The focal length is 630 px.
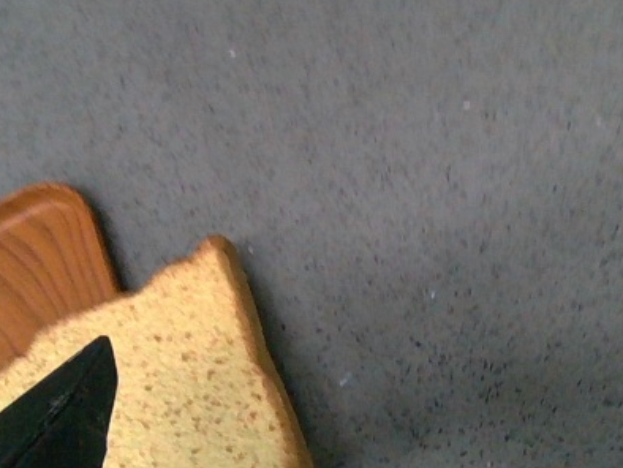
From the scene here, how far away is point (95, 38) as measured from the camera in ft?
1.251

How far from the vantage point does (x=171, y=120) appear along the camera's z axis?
34.6 centimetres

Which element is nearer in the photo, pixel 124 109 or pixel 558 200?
pixel 558 200

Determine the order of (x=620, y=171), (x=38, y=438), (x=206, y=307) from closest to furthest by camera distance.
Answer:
(x=38, y=438) < (x=206, y=307) < (x=620, y=171)

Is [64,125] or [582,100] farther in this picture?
[64,125]

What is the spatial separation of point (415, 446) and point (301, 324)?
72 mm

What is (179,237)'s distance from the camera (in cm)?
31.8

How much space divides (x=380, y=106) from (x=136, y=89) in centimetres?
14.2

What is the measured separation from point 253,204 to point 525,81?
5.87 inches

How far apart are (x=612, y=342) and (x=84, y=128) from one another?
290 millimetres

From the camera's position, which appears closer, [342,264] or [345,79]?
[342,264]

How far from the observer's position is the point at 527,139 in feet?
0.983

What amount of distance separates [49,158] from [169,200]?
8.2cm

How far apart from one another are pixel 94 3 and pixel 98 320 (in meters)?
0.224

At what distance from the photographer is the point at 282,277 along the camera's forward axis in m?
0.300

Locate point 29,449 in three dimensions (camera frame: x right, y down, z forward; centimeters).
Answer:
(-3.4, 2.6, 7.5)

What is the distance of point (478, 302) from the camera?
0.909ft

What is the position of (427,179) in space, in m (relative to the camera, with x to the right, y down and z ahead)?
(0.056, -0.026, 0.302)

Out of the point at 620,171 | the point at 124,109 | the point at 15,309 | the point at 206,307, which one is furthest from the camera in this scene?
the point at 124,109

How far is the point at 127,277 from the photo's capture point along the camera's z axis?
1.036ft

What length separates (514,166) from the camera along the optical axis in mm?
296

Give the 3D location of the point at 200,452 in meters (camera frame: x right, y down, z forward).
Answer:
(-0.043, 0.084, 0.243)

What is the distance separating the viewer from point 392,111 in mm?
320
